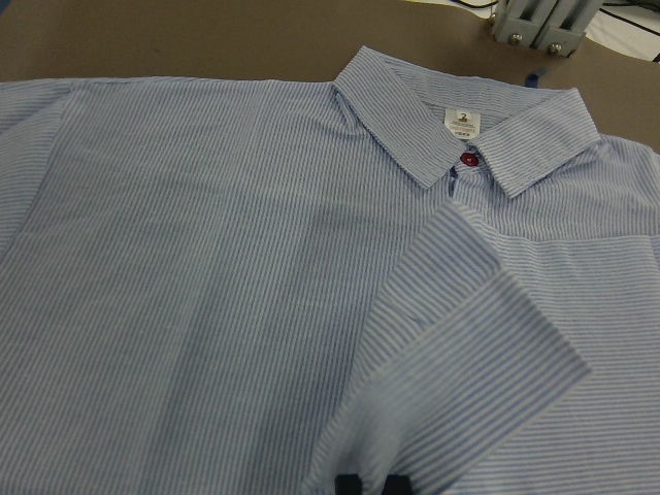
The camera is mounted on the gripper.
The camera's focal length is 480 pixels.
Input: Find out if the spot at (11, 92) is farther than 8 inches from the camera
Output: yes
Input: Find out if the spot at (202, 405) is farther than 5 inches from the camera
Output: yes
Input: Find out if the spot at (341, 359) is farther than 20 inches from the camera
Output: no
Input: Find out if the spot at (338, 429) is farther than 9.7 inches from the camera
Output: no
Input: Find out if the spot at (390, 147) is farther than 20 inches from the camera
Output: no
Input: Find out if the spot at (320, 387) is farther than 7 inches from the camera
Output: yes
